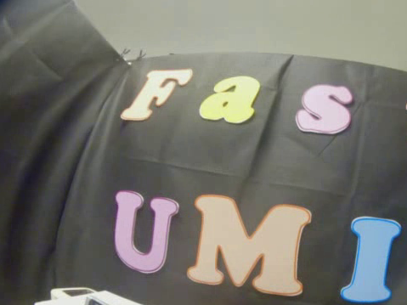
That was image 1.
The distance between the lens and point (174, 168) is 1003 mm.
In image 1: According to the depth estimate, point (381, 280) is 597 mm from the camera.
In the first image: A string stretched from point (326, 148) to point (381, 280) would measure 532 mm.
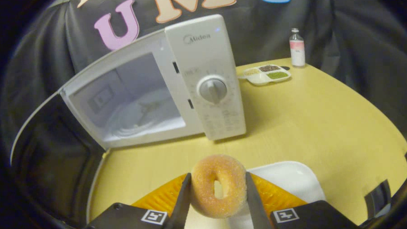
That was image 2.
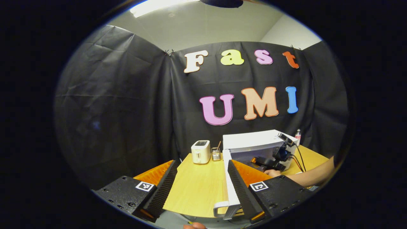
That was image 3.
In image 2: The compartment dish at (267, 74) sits 473 mm from the camera.
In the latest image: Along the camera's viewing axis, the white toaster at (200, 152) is 670 mm out.
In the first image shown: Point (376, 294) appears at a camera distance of 586 mm.
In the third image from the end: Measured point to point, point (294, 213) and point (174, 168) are 467 mm apart.
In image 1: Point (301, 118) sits 920 mm from the camera.
